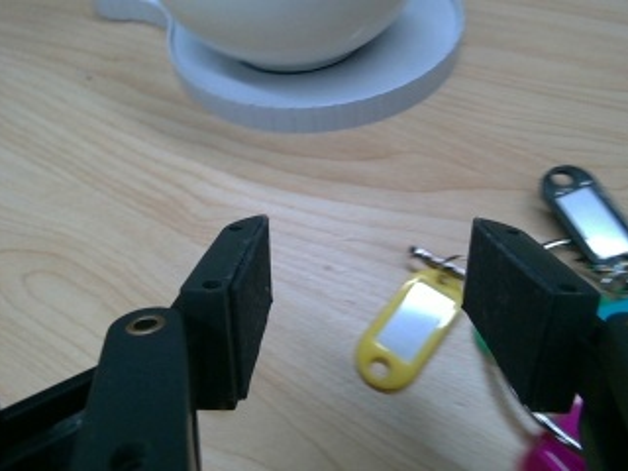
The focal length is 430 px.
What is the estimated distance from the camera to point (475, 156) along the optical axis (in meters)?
0.19

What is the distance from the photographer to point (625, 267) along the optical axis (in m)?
0.14

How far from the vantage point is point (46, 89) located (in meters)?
0.25

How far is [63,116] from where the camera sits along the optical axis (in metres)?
0.23

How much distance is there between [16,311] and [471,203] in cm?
18.5

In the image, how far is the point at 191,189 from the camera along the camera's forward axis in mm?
195

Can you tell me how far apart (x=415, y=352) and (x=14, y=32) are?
32.9cm

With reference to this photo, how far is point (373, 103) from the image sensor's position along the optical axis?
7.90 inches

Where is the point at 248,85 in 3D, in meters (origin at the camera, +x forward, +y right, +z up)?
(0.214, -0.032, 0.075)

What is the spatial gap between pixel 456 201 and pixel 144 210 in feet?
0.44

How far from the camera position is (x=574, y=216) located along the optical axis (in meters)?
0.15

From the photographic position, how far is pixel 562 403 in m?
0.07

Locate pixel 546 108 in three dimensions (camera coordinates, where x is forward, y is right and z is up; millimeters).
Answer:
(203, 114, 62)

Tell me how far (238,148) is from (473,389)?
0.15 meters

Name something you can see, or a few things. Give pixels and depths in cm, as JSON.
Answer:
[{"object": "wooden table", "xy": [67, 197], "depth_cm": 20.0}, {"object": "yellow tag", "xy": [405, 326], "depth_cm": 14.6}]

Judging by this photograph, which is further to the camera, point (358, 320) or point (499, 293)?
point (358, 320)

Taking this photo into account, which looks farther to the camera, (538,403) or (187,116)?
(187,116)
